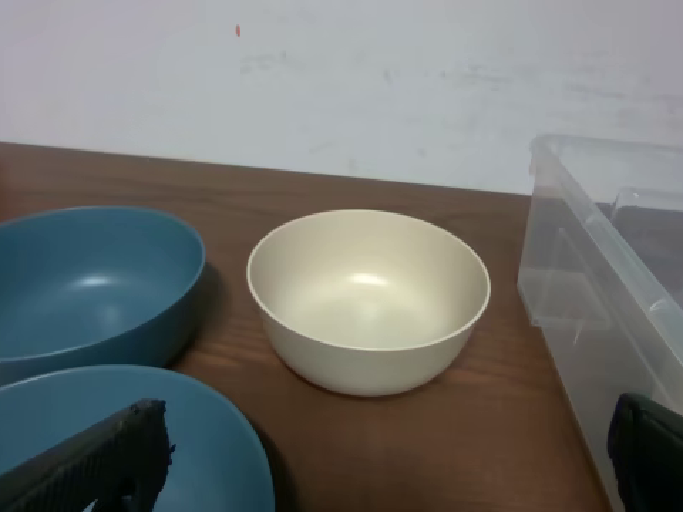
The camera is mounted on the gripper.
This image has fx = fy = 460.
Operator: Hit the blue dish @ x=59, y=290 from its right side, as seen in the image: would it move toward the picture's middle?
Robot: No.
Operator: Does dragging the blue dish @ x=59, y=290 rightward take it away from the middle of the image?
Robot: No.
